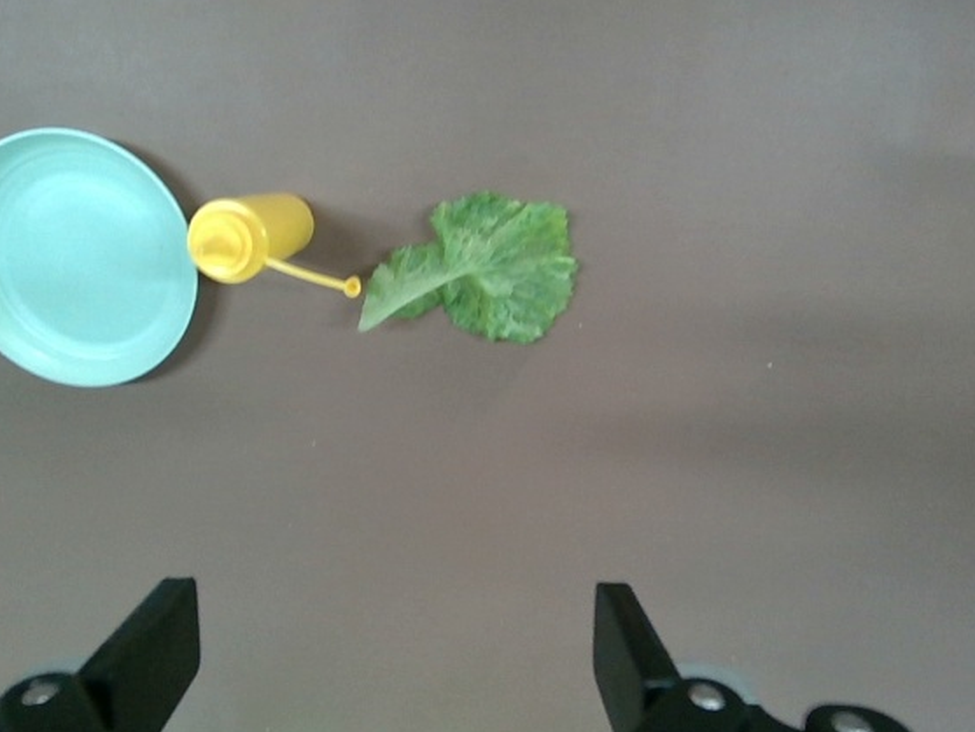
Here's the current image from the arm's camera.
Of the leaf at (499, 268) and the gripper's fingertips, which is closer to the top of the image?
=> the leaf at (499, 268)
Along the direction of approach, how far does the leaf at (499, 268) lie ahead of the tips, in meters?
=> 0.362
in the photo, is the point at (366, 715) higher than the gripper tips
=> no
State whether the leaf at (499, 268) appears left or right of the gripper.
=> right
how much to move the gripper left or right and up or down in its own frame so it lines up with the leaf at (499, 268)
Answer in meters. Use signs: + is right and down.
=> [0.054, -0.081]
